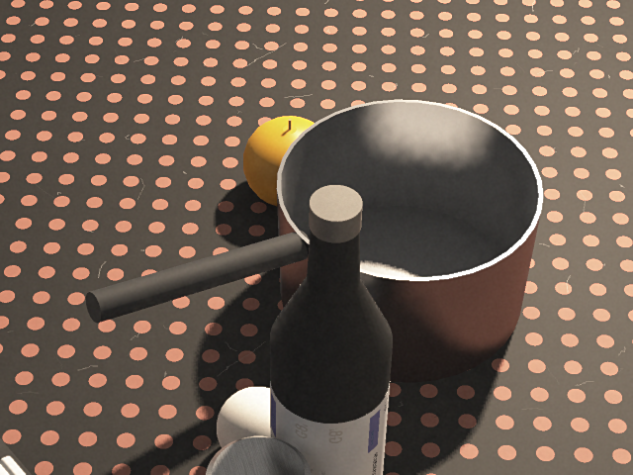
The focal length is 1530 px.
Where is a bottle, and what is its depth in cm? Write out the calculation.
Location: (332, 350)
Opposite edges: (271, 330), (390, 330)
Apparent span = 390 - 271 = 119 px
Real span: about 7.3 cm
Distance = focal length * real span / apparent span = 1530 * 7.3 / 119 = 93.9 cm
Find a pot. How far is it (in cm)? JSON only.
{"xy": [413, 225], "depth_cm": 127.6}
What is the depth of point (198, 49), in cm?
144.6
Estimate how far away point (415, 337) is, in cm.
112.2
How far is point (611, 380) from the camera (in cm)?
116.4
